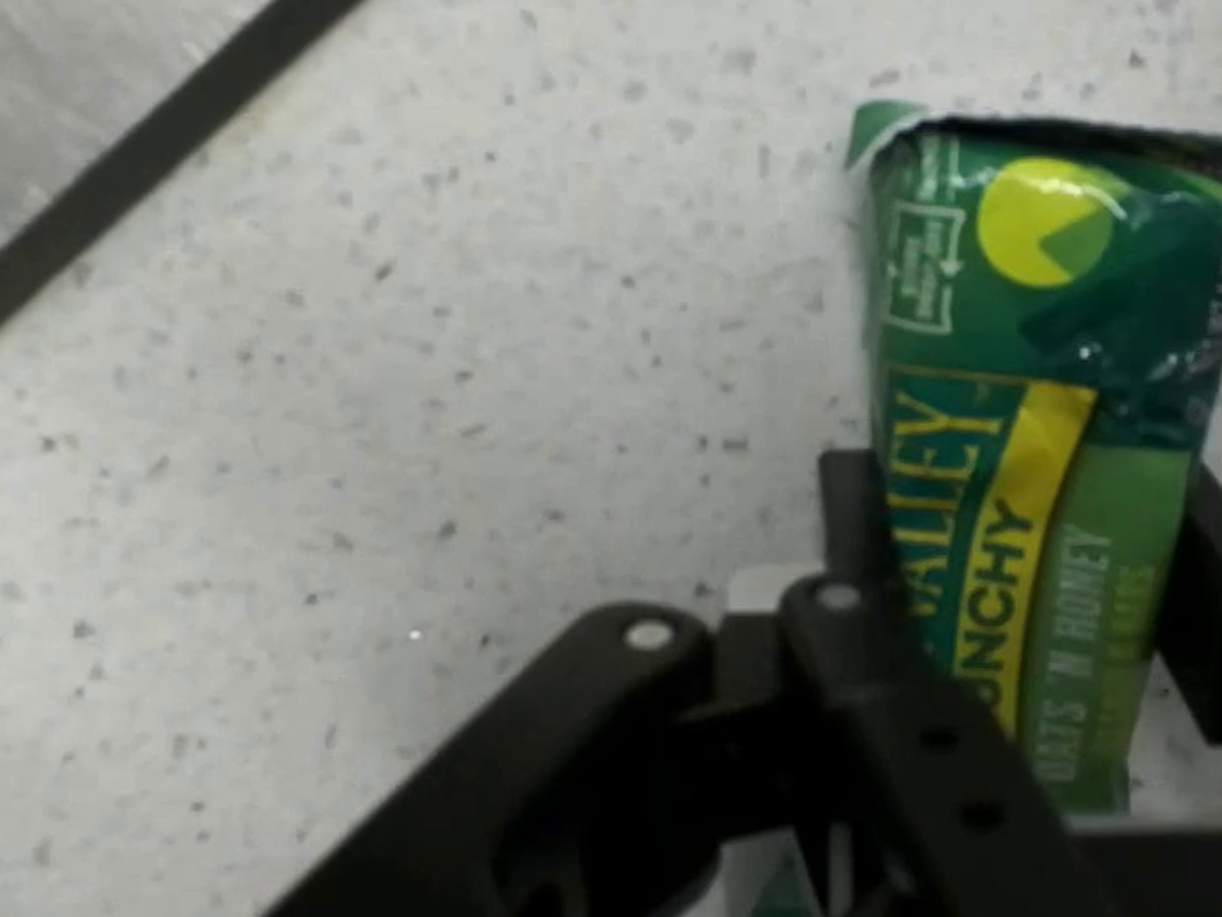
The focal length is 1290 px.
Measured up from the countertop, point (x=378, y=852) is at 86 millimeters.
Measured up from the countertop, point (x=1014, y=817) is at 90 millimeters.
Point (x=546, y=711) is 68 millimeters above the countertop.
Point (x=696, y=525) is 0 millimeters above the countertop.
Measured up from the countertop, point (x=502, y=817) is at 82 millimeters.
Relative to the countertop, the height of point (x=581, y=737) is 72 millimeters.
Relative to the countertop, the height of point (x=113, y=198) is 0 millimeters.
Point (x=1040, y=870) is 96 millimeters above the countertop.
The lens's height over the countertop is 167 millimeters.
